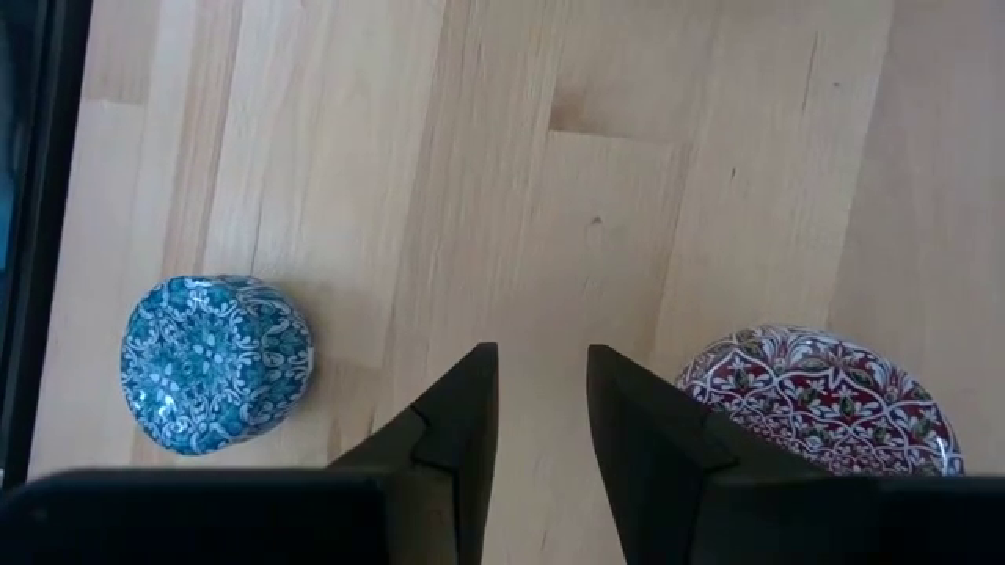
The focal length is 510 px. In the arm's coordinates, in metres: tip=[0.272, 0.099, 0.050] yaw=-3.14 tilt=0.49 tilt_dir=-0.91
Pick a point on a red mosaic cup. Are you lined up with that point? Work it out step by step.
Red mosaic cup: at (817, 399)
Going straight down, the gripper lands at: (588, 344)
Error right in the picture: about 0.056 m
Error up in the picture: about -0.007 m
Picture right, in the arm's axes = (cos(yaw), sin(yaw)) = (cos(-3.14), sin(-3.14)) = (-1.000, -0.002)
Picture up, in the arm's axes = (-sin(yaw), cos(yaw)) = (0.002, -1.000)
Move = error right * picture right + error up * picture up = 0.056 * (-1.000, -0.002) + (-0.007) * (0.002, -1.000) = (-0.056, 0.007) m
New position = tip + move = (0.272, 0.099) + (-0.056, 0.007) = (0.216, 0.106) m
Length of the move = sqrt((-0.056)^2 + 0.007^2) = 0.056 m
Lined up (within 0.02 m)? 0.056 >= 0.02, so no
